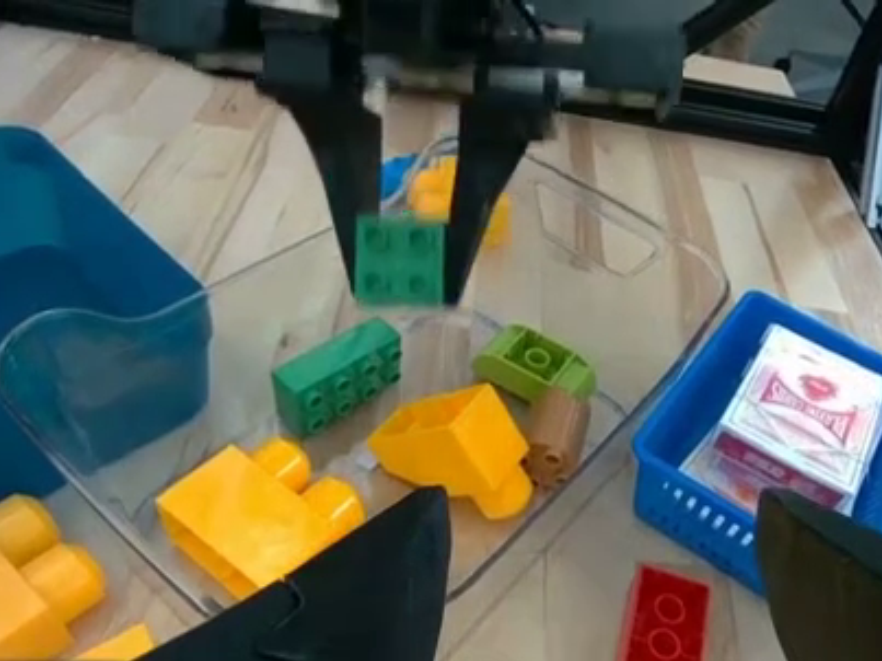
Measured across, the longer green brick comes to 1.5 in.
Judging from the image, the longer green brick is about 2.7 in long.
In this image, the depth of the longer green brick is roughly 13.4 in.
